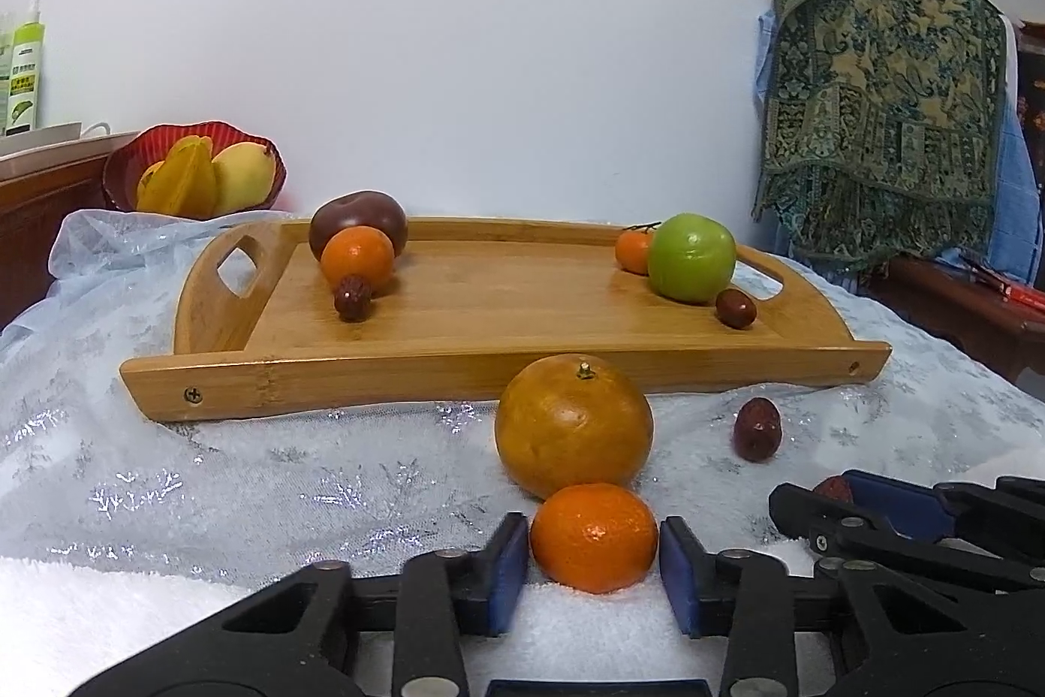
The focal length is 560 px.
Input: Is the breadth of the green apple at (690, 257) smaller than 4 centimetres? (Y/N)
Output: N
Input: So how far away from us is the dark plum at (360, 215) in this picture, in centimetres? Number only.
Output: 31.3
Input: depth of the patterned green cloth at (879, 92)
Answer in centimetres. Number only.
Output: 74.4
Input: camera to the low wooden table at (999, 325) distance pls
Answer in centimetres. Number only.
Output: 58.4
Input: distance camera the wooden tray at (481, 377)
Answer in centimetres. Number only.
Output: 21.7
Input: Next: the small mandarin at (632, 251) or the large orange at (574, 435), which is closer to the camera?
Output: large orange
